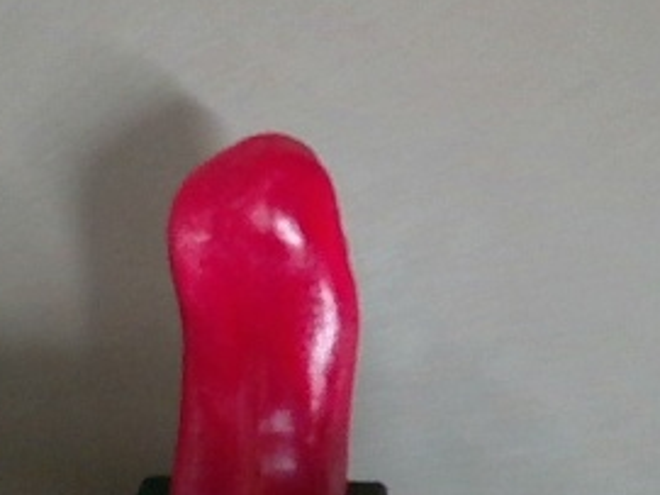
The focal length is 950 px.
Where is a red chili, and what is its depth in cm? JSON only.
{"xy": [256, 247], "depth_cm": 12.5}
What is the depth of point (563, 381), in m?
0.197
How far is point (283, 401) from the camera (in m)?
0.126
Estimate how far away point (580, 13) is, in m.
0.186
